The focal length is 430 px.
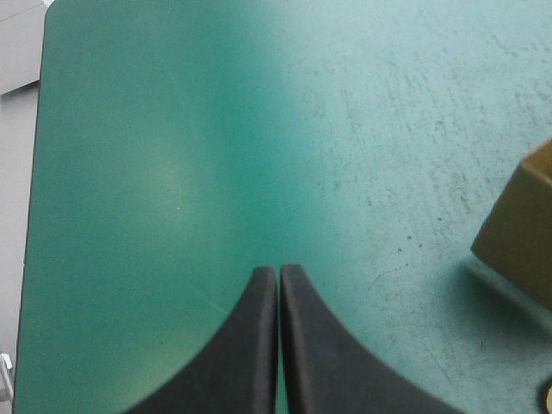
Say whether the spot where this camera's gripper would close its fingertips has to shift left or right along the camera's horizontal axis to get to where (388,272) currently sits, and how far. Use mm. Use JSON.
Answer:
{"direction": "right", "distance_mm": 93}

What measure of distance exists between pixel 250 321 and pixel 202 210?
325 mm

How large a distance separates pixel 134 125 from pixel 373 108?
0.252m

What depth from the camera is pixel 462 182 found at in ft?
1.194

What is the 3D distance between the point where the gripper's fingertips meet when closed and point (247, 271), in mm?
258

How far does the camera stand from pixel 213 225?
397 mm

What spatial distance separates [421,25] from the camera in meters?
0.436

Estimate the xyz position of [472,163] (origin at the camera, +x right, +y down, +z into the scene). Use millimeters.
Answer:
(171, -19, 368)

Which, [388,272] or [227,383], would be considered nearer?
[227,383]

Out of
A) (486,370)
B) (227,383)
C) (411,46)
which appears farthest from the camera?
(411,46)

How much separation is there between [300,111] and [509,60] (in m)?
0.198

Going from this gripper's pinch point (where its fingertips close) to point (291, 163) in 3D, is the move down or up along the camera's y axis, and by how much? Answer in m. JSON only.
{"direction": "up", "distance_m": 0.053}

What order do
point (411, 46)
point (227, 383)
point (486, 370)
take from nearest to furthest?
point (227, 383) < point (486, 370) < point (411, 46)

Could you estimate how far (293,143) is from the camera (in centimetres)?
41.3

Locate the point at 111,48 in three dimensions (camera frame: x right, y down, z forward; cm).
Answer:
(-19.4, -16.5, 51.8)

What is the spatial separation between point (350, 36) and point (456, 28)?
4.05 inches

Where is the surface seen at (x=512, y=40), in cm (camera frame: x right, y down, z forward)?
(22.7, -13.7, 40.7)

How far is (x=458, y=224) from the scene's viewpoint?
0.351 metres

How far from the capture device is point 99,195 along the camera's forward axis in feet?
1.439

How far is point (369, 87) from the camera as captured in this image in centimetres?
42.0

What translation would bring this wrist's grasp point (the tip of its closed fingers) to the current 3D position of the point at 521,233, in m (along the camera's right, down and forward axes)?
(0.152, -0.002, 0.145)

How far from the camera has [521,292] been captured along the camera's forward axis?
0.322 meters

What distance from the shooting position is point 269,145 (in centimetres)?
41.9

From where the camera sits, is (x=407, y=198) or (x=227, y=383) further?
(x=407, y=198)

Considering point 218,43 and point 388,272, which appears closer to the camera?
point 388,272

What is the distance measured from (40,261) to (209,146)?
201 mm

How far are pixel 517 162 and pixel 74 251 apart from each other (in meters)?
0.411
